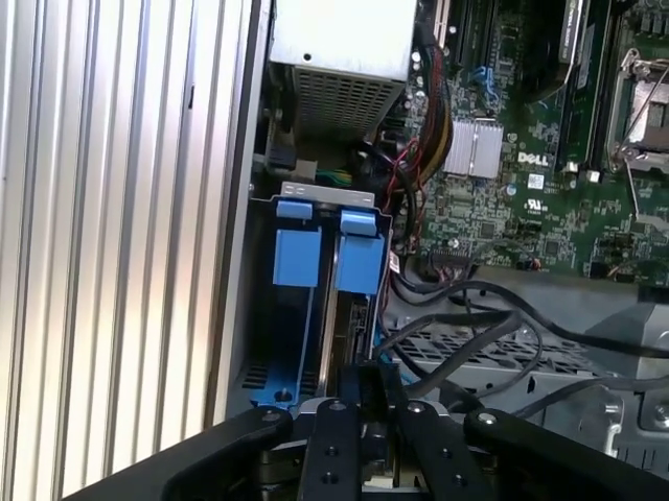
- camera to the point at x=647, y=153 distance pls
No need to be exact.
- 340 mm
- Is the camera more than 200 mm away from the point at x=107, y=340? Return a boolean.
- true
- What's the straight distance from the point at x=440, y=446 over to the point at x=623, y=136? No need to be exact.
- 363 mm
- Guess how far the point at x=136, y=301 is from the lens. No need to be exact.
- 342 mm
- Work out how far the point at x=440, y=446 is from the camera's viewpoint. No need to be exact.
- 89 mm
